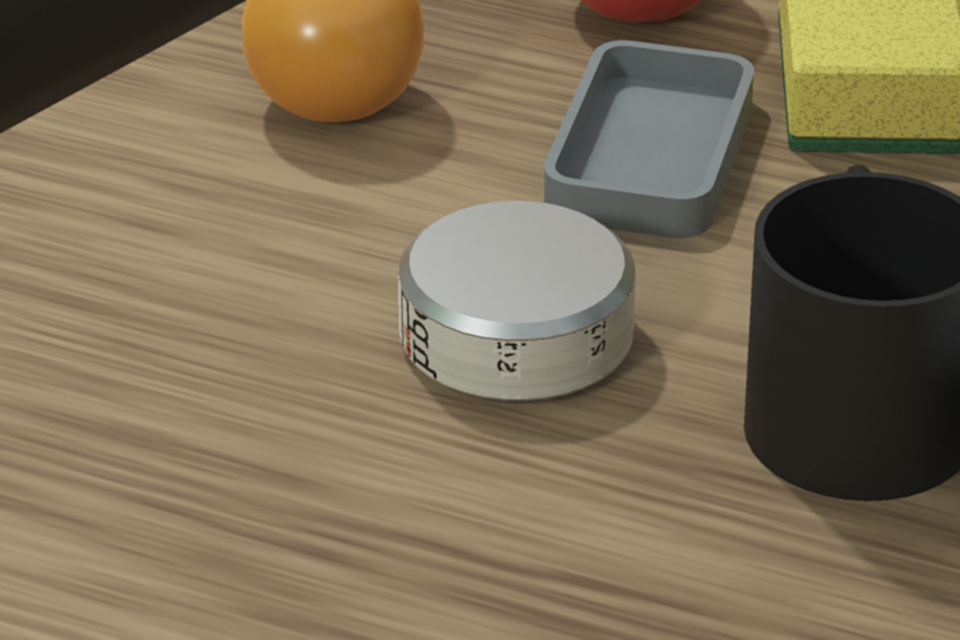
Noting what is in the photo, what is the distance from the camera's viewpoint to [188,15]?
62.3 centimetres

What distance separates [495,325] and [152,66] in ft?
0.89

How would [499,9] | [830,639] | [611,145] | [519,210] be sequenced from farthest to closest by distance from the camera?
[499,9] → [611,145] → [519,210] → [830,639]

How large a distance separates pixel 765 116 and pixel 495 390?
222 mm

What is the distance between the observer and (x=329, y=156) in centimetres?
131.7

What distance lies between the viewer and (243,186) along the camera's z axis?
1300mm

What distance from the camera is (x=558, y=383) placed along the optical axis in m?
1.18

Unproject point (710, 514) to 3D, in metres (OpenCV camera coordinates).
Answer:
(0.078, 0.066, 1.135)

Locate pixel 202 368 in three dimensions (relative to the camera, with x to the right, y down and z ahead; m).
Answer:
(-0.100, 0.017, 1.203)

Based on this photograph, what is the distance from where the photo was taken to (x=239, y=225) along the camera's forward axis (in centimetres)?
127.8

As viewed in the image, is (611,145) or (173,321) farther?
(611,145)

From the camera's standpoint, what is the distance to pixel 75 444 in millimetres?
1167

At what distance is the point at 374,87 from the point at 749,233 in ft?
0.52

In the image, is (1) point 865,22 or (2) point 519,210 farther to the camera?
(1) point 865,22

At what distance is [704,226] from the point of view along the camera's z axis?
1272 mm

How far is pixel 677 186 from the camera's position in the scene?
50.94 inches

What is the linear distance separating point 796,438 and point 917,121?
21.8cm

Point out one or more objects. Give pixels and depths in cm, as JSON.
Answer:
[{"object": "can", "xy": [516, 301], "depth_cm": 117.6}]
